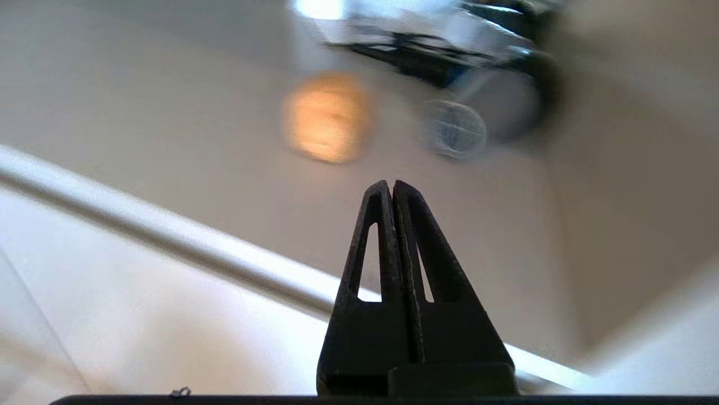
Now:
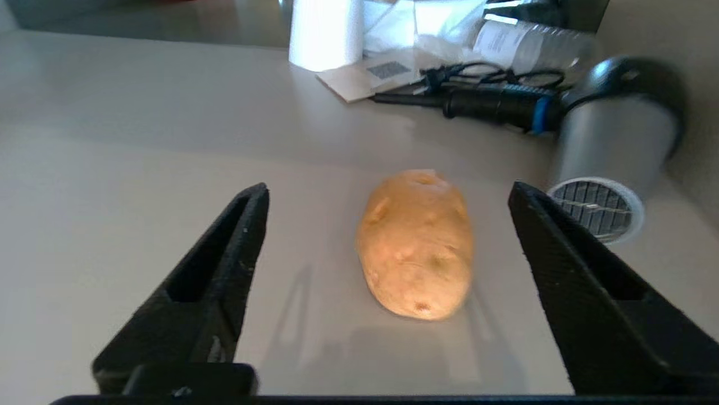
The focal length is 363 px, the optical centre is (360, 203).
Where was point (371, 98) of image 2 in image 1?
[350, 46]
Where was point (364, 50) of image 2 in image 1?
[357, 13]
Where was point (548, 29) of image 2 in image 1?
[504, 30]
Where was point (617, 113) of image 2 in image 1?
[500, 78]
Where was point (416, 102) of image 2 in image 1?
[382, 57]
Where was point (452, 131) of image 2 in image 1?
[401, 82]
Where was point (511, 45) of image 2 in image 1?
[469, 34]
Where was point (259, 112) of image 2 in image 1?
[258, 34]
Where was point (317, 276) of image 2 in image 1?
[266, 130]
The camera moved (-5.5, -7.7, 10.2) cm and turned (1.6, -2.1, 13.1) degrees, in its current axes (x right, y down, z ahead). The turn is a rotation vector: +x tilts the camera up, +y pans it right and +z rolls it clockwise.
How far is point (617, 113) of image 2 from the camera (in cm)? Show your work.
In image 1: (500, 78)
Lens distortion: small
Without the rotation = (500, 78) rotated by (-1.6, 2.1, -13.1) degrees = (483, 58)
Shift in x = 483 - 617 = -134 px
Pixels from centre = 483 - 360 = 123 px
Depth = (focal length * move right - pixels from centre * move ahead) / shift = (363 * (-5.5) - 123 * 10.2) / (-134) = (-1996.5 - 1254.6) / (-134) = -3251.1 / (-134) = 24.3 cm
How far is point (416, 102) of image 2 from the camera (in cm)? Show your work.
In image 1: (382, 57)
Lens distortion: small
Without the rotation = (382, 57) rotated by (-1.6, 2.1, -13.1) degrees = (363, 66)
Shift in x = 363 - 416 = -53 px
Pixels from centre = 363 - 360 = 3 px
Depth = (focal length * move right - pixels from centre * move ahead) / shift = (363 * (-5.5) - 3 * 10.2) / (-53) = (-1996.5 - 30.6) / (-53) = -2027.1 / (-53) = 38.2 cm
